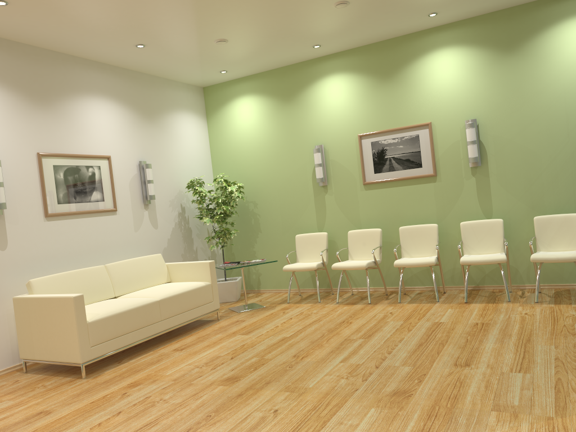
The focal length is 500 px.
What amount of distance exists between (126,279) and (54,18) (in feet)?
9.31

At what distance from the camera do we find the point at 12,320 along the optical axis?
4.95 m

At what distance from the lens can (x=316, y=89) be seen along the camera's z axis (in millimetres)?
7114

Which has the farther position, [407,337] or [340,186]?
[340,186]

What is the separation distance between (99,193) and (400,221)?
386 centimetres

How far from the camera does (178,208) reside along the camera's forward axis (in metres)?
7.27

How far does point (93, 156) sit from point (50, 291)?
1.79 meters

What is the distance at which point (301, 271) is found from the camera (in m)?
7.45

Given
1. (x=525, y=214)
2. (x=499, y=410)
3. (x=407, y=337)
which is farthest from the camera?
(x=525, y=214)

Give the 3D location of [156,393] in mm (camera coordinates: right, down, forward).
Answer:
(-1015, 1366, 3839)

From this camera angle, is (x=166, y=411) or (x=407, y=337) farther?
(x=407, y=337)

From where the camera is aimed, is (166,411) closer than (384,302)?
Yes

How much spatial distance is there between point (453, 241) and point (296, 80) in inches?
124

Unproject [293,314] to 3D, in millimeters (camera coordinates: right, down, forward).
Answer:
(72, 1191, 6052)

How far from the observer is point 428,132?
6426mm

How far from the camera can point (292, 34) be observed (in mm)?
5987

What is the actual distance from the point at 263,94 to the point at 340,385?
5.04 metres

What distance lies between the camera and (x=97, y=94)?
613 centimetres

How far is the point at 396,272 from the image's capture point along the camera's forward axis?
6.76 meters

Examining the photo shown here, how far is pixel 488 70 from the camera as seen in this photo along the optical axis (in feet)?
19.8

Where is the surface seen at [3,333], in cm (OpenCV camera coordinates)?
(-278, 114, 486)

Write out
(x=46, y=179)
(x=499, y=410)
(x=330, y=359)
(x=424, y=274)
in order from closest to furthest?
1. (x=499, y=410)
2. (x=330, y=359)
3. (x=46, y=179)
4. (x=424, y=274)

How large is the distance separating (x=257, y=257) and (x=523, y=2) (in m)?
4.63
